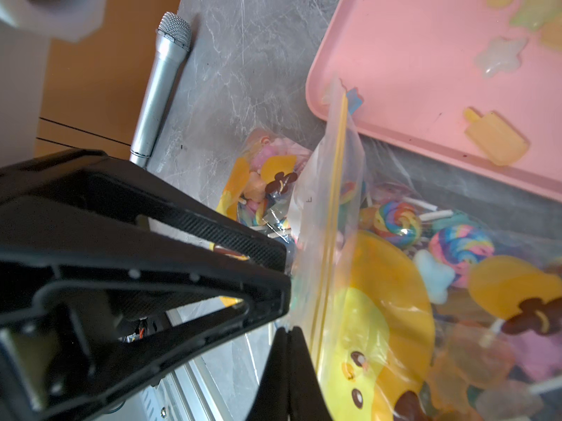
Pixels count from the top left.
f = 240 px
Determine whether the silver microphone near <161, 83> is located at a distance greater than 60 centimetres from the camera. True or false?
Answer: false
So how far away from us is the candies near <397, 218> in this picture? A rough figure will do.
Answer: 13 centimetres
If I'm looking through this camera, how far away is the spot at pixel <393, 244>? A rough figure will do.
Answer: 12 centimetres
